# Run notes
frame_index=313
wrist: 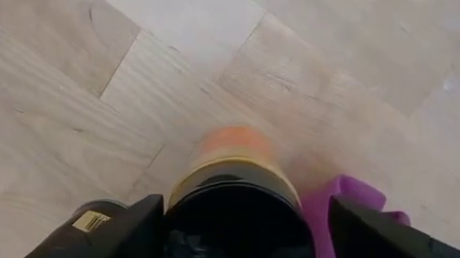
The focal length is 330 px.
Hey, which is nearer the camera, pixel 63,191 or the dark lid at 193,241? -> The dark lid at 193,241
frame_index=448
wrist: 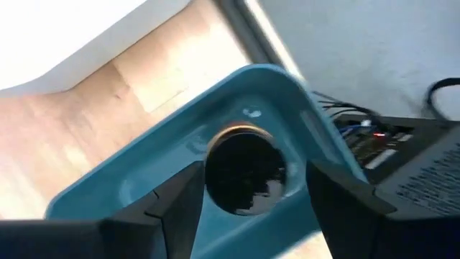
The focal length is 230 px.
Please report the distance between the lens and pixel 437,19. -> Roughly 1.013 meters
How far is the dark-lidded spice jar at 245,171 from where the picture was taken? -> Roughly 0.128 meters
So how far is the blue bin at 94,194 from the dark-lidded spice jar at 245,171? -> Roughly 0.140 meters
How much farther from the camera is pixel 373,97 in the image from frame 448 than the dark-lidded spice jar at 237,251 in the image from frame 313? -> 0.966 meters
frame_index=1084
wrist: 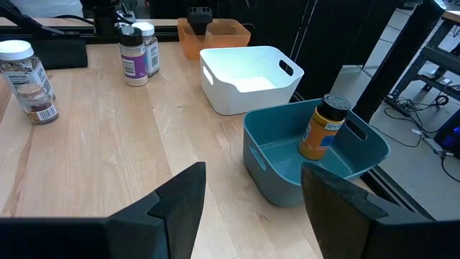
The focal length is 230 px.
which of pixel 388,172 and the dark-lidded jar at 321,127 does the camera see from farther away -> Pixel 388,172
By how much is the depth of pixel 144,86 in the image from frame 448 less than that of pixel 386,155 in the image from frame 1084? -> 0.114 meters
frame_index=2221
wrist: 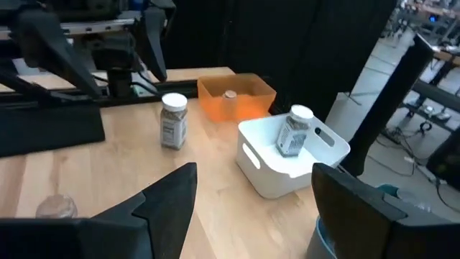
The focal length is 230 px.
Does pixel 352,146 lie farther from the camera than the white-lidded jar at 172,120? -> Yes
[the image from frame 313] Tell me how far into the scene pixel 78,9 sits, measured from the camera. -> Roughly 0.186 meters
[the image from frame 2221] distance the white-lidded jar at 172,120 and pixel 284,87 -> Roughly 1.323 meters
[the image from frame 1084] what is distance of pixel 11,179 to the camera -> Roughly 0.307 meters
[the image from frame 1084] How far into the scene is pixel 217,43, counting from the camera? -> Roughly 0.616 meters
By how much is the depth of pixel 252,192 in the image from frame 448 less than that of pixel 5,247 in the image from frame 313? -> 0.080 meters
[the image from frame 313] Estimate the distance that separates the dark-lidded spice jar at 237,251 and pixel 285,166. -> Roughly 0.116 meters
